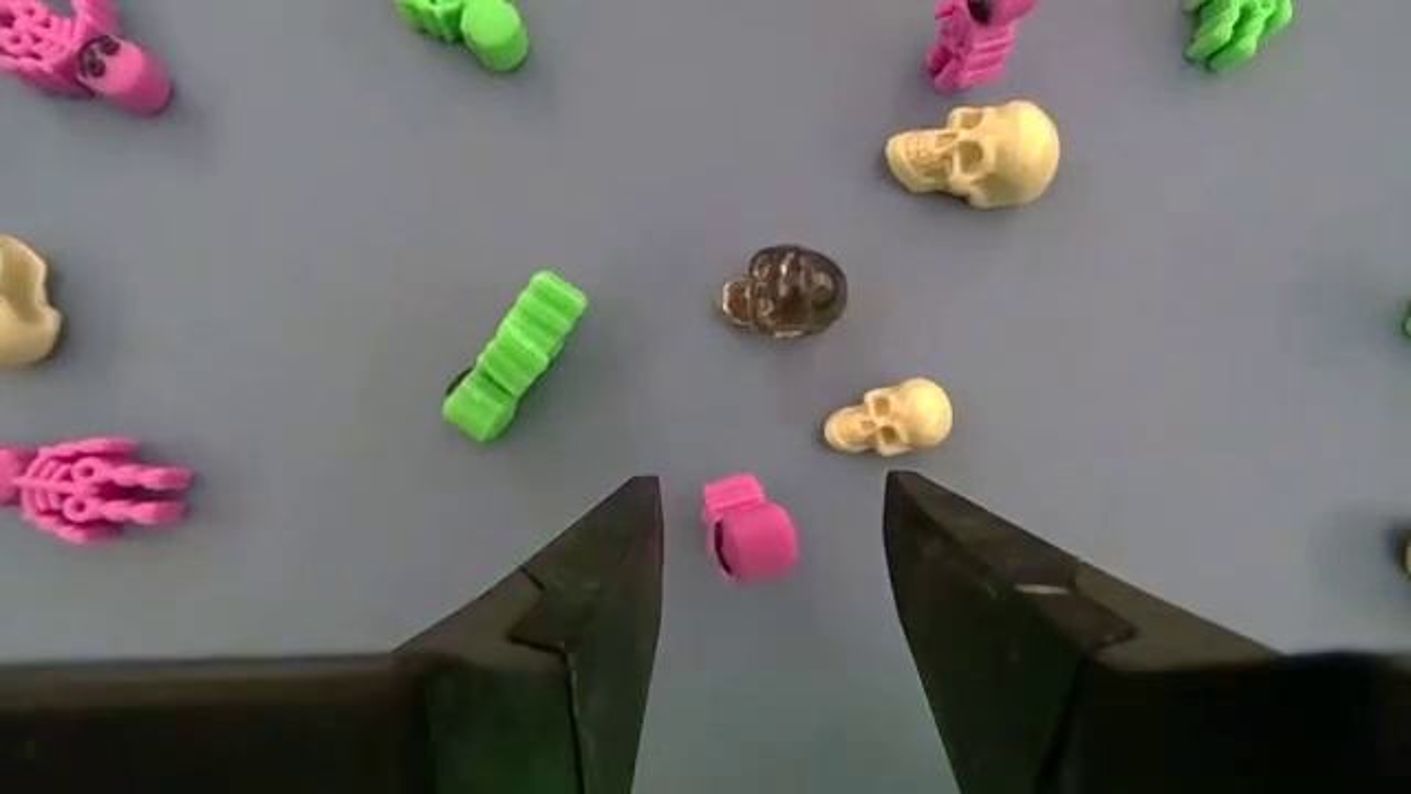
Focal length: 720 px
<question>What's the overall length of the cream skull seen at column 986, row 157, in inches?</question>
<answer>1.3 inches.</answer>
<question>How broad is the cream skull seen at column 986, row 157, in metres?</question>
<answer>0.020 metres.</answer>
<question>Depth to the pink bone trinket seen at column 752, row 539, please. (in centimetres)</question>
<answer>11.4 centimetres.</answer>
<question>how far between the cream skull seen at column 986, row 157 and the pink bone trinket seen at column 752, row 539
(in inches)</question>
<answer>3.6 inches.</answer>
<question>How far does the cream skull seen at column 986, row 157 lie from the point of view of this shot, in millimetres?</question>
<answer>144 millimetres.</answer>
